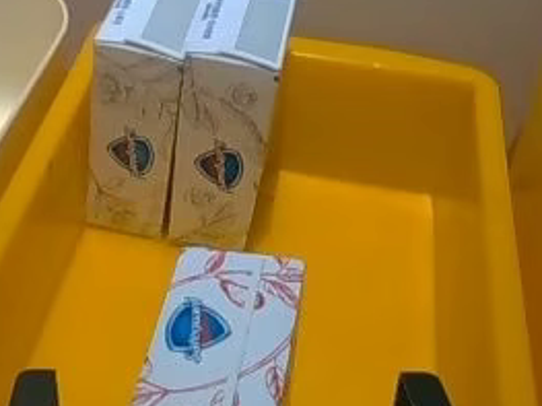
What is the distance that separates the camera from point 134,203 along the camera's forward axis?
0.34 metres

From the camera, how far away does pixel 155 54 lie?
0.30 meters

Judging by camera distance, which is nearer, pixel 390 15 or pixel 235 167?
pixel 235 167

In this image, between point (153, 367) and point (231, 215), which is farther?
point (231, 215)

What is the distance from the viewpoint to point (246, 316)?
0.675 feet

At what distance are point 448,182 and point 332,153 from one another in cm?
5.5

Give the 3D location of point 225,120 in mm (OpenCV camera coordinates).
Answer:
(-18, -31, 309)

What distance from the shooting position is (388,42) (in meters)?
0.38

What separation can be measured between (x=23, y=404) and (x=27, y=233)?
139 millimetres

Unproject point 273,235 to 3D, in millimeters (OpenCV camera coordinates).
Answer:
(0, 15, 373)

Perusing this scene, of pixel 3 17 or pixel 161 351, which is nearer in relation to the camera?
pixel 161 351

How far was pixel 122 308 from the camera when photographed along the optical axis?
0.33 meters

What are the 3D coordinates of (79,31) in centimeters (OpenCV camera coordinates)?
(-9.6, -8.5, 39.9)

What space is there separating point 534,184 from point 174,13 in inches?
5.84

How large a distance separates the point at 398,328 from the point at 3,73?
0.23 metres

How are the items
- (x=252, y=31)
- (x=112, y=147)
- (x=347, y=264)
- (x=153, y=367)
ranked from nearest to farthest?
(x=153, y=367), (x=252, y=31), (x=112, y=147), (x=347, y=264)

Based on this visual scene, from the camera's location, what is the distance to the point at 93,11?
0.39m

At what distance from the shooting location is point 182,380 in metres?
0.19

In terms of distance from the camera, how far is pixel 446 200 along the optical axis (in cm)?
37.7

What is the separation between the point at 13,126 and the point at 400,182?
189mm

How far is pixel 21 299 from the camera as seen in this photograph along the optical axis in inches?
11.19

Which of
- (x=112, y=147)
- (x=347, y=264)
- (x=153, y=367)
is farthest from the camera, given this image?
(x=347, y=264)

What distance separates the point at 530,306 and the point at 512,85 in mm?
137
